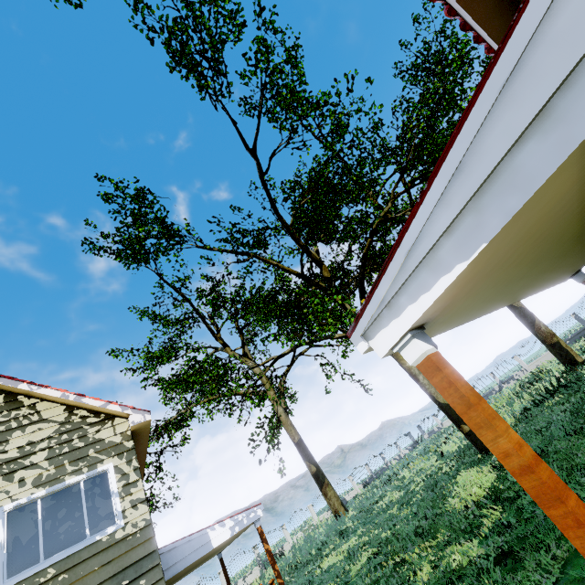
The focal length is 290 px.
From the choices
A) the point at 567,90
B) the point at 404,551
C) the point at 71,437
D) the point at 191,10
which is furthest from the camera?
the point at 191,10

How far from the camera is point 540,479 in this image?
1503 mm

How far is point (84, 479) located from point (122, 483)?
0.82m

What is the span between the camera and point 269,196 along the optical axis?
16.7 m

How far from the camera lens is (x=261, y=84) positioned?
13.0 m

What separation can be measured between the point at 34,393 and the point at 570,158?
10.4 meters

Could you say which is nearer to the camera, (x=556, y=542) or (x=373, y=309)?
(x=373, y=309)

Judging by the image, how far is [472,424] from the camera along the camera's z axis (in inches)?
68.5

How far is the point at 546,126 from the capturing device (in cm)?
129

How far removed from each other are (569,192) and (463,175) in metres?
0.62

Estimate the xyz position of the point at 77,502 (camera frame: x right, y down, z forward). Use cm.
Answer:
(-473, 461, 643)

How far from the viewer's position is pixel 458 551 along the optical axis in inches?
255

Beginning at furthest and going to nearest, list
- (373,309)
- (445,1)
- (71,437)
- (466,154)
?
(71,437)
(445,1)
(373,309)
(466,154)

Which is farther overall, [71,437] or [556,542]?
[71,437]

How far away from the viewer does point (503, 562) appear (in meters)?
5.11

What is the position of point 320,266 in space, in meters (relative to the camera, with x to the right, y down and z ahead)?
(1.79, -1.67, 18.77)

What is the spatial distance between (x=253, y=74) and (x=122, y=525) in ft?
51.5

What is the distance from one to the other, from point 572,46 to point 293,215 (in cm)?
1441

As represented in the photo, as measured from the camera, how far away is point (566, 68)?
3.96 feet

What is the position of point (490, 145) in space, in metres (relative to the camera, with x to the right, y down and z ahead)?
(0.98, -0.72, 1.45)

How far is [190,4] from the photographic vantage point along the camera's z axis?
37.2 feet

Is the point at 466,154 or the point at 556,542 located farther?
the point at 556,542

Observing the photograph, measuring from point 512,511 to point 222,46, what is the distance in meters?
17.8
